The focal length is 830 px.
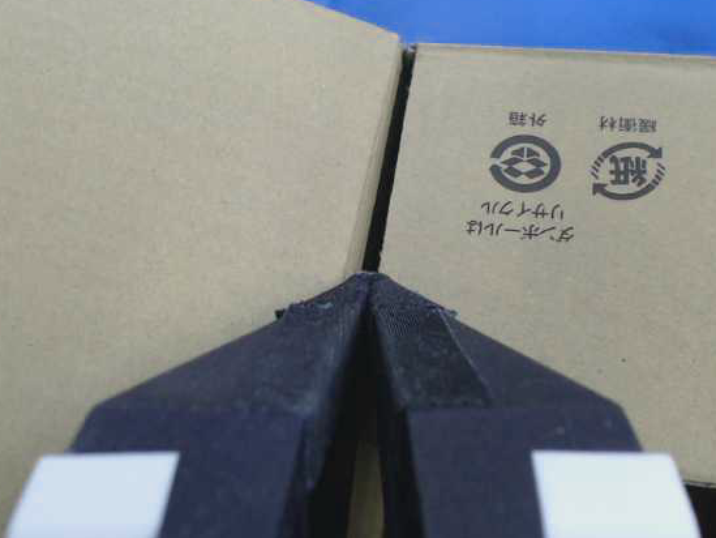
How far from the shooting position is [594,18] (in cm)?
35.0

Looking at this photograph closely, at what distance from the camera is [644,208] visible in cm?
17.6

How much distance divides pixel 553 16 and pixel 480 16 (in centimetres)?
3.1

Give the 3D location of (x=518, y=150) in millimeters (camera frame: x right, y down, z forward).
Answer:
(36, -26, 184)

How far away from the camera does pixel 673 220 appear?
0.574 ft

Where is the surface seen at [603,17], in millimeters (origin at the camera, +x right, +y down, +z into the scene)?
(104, -106, 350)

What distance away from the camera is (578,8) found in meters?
0.354

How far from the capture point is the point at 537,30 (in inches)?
13.68

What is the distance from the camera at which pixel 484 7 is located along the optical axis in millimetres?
357

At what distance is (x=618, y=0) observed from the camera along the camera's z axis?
0.355 m

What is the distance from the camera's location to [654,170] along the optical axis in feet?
0.589

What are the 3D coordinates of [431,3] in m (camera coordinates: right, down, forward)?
(0.032, -0.116, 0.361)

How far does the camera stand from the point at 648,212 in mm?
176
